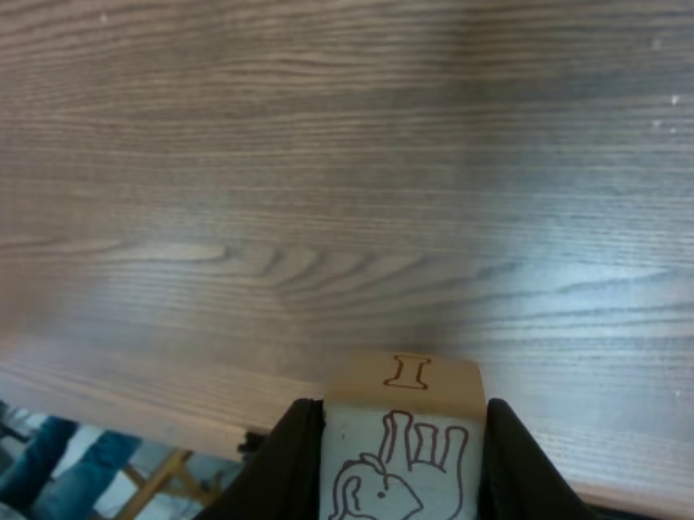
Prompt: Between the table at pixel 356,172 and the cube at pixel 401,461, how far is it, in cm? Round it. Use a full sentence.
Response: The 3D distance between the cube at pixel 401,461 and the table at pixel 356,172 comes to 18 cm.

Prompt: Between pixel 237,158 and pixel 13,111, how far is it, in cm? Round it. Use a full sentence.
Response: The 3D distance between pixel 13,111 and pixel 237,158 comes to 17 cm.

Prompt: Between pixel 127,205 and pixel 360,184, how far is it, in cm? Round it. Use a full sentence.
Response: The 3D distance between pixel 360,184 and pixel 127,205 comes to 17 cm.

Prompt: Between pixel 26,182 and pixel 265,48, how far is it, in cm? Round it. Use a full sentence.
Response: The 3D distance between pixel 265,48 and pixel 26,182 comes to 24 cm.

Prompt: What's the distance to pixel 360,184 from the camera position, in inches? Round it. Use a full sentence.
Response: In this image, the depth of pixel 360,184 is roughly 10 in.

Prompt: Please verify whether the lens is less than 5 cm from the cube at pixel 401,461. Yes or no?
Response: no

